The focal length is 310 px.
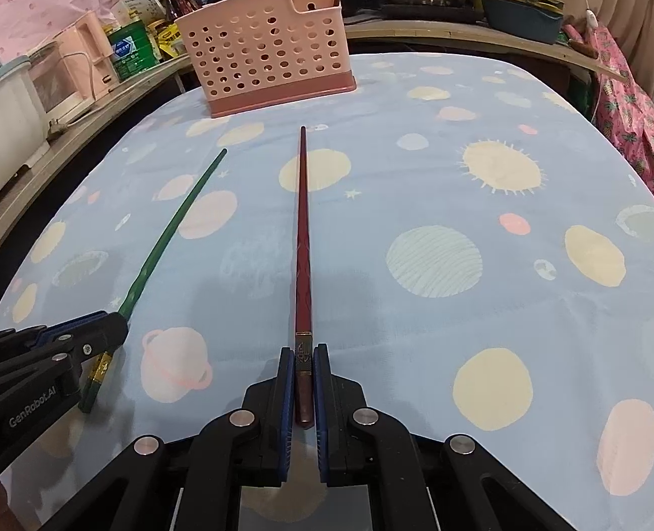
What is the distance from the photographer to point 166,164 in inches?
11.06

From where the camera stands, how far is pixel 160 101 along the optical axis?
529mm

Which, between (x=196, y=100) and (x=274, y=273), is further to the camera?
(x=196, y=100)

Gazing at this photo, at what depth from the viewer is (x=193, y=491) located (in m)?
0.046

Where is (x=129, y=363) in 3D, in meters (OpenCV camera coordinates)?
(-0.107, 0.053, 0.139)

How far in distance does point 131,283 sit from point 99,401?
0.272 feet

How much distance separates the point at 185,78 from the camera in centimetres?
62.1

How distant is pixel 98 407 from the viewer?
0.122 metres

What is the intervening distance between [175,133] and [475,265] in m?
0.371

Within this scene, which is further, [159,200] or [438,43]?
[438,43]

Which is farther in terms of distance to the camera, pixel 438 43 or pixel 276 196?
pixel 438 43

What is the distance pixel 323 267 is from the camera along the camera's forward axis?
159 mm

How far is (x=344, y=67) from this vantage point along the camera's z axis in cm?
30.5

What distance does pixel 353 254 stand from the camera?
0.161m

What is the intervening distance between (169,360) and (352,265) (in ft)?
0.344

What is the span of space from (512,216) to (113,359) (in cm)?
24.7

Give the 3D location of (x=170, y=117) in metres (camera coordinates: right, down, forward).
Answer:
(-0.239, -0.236, 0.401)

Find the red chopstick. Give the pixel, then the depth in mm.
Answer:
(303, 244), 165 mm
